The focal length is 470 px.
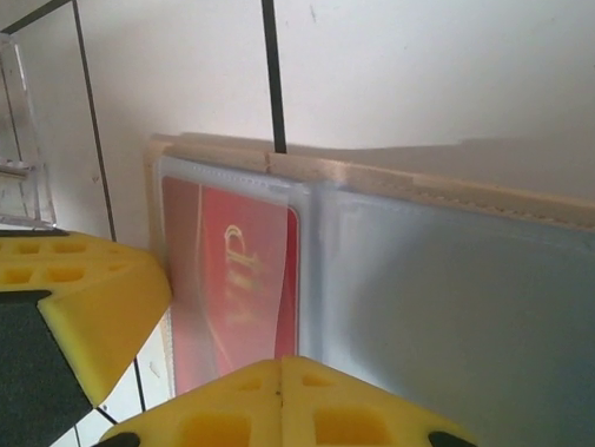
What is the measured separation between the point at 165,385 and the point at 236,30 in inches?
5.57

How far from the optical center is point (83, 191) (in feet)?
0.655

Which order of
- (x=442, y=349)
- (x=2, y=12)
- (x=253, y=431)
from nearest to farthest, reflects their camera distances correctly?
(x=253, y=431), (x=442, y=349), (x=2, y=12)

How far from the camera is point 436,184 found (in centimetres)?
9.0

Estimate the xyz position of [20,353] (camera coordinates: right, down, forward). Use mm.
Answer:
(-69, 32, 112)

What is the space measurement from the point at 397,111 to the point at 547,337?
48mm

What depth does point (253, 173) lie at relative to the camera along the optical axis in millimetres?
114

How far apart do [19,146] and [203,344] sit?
0.513ft

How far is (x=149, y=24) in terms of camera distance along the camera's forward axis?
5.48 inches

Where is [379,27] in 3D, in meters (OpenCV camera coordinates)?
(0.016, -0.038, 0.091)

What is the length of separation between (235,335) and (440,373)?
0.193ft

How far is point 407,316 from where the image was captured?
97 mm

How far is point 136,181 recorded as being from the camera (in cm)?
16.6

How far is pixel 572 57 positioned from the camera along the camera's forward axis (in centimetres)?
7.1

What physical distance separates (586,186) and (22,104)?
233 millimetres

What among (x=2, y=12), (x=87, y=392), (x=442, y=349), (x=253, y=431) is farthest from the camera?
(x=2, y=12)

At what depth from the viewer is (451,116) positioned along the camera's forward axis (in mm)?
86

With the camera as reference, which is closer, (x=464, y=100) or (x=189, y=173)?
(x=464, y=100)

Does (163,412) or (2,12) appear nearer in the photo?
(163,412)

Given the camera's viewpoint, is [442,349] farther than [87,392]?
No

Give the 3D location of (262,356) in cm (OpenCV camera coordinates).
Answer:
(-1.0, 3.6, 12.5)

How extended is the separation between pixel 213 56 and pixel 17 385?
99mm

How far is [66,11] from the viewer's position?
0.172 metres
